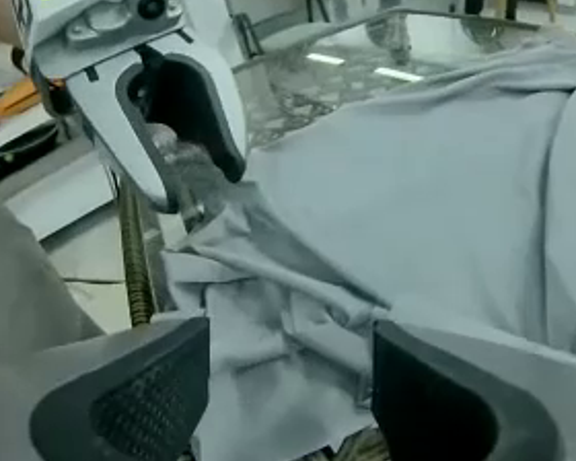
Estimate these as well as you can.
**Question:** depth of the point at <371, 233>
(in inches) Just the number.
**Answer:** 6.8

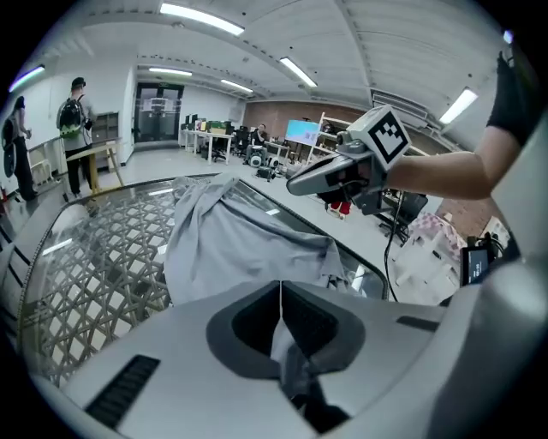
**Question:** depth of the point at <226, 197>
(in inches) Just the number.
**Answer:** 11.9

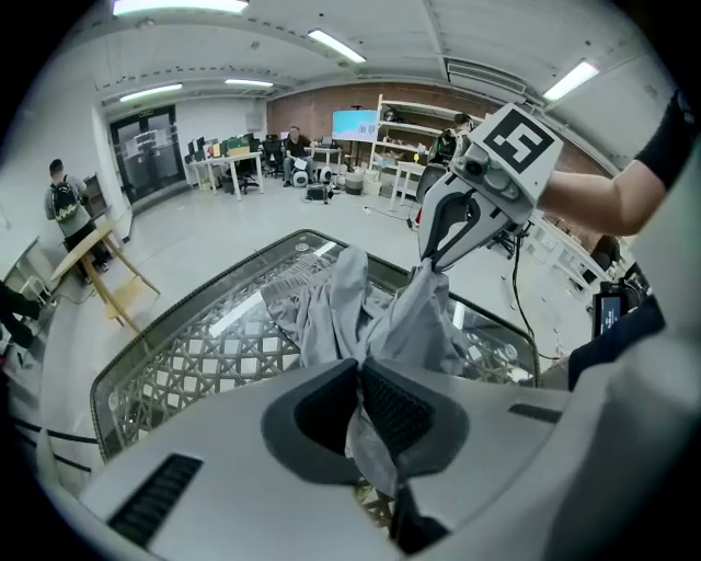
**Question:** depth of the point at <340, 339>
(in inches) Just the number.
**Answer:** 7.7

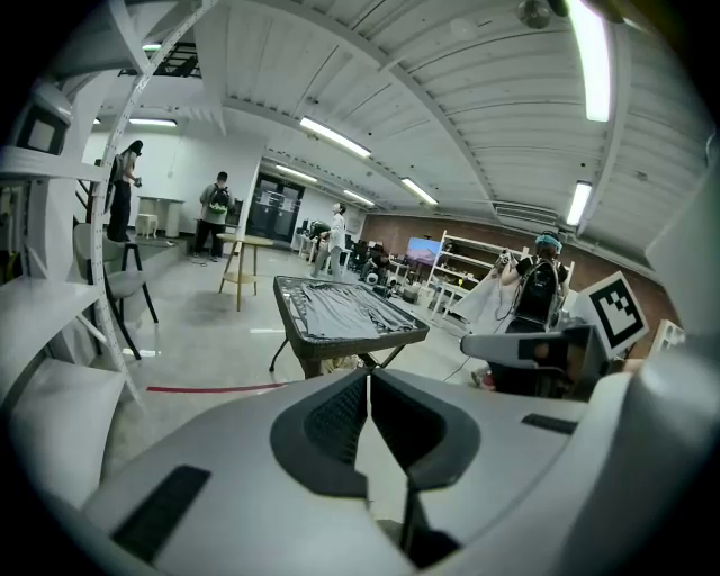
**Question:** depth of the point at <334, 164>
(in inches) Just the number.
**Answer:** 157.0

